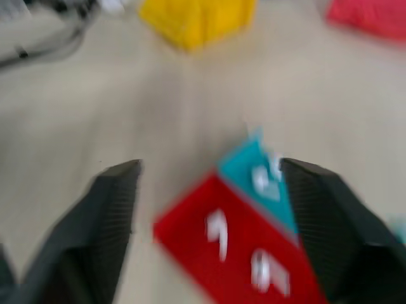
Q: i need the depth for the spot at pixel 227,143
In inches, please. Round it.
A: ~11 inches
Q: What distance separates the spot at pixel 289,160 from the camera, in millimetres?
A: ~99 millimetres
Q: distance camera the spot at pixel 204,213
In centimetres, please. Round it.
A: ~23 centimetres
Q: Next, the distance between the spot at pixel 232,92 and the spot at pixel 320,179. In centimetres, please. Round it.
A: ~28 centimetres
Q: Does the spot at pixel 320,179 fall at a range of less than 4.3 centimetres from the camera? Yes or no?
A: no
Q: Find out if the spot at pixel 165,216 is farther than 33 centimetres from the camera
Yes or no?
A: no
